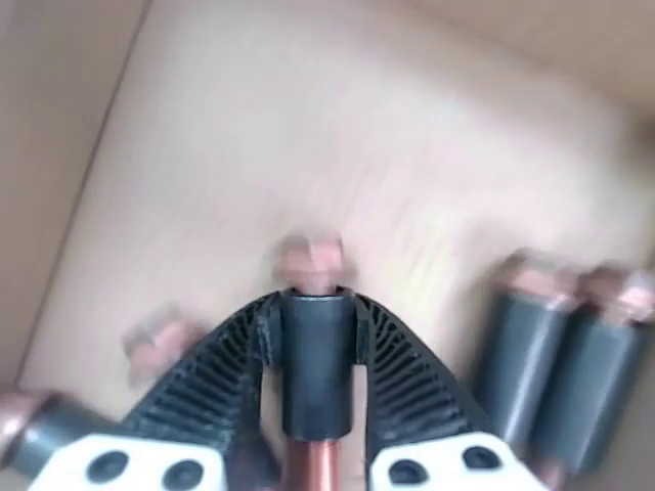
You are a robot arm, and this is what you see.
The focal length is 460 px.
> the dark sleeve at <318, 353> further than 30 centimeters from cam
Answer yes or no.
no
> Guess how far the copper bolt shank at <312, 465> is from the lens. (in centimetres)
It's about 13.0 centimeters away.
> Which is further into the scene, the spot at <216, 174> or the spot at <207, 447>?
The spot at <216, 174> is further.
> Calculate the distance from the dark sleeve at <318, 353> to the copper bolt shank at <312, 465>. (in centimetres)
Close to 3.3 centimeters.
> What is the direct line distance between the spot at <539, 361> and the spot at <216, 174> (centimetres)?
My estimate is 11.9 centimeters.
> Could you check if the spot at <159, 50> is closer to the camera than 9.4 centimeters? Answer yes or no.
no
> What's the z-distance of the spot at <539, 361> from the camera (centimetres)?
The camera is 14.5 centimeters from the spot at <539, 361>.
